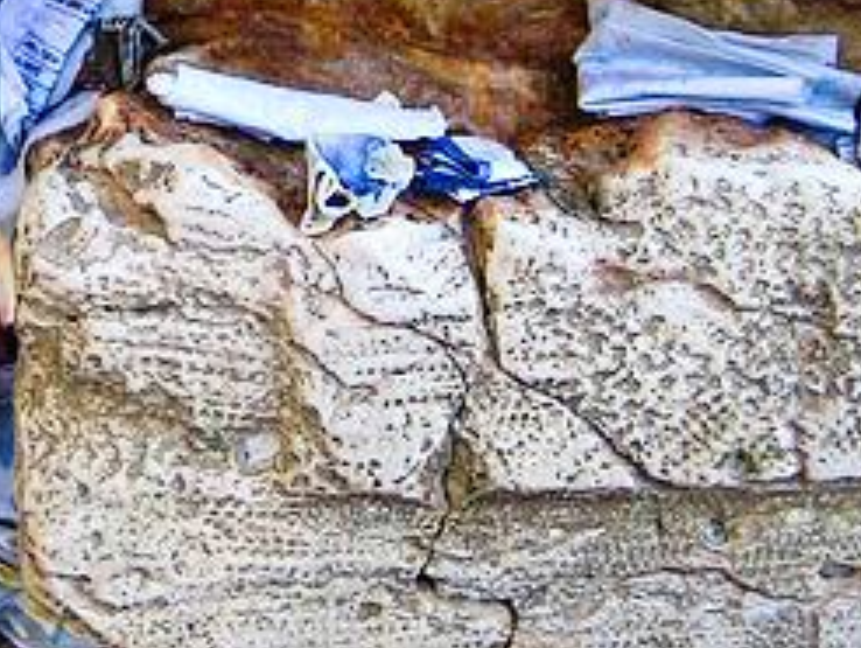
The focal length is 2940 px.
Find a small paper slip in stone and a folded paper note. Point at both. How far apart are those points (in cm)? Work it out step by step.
Small paper slip in stone: pixel (285, 106), depth ≈ 90.5 cm
Folded paper note: pixel (712, 71), depth ≈ 90.9 cm
Offset across the image ≈ 13.3 cm
Depth offset = 90.9 − 90.5 = 0.4 cm
Distance = √(offset across the image² + depth offset²) = √(13.3² + 0.4²) = 13.3 cm
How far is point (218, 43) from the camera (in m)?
0.93
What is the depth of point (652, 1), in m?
0.91
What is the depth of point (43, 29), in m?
0.93
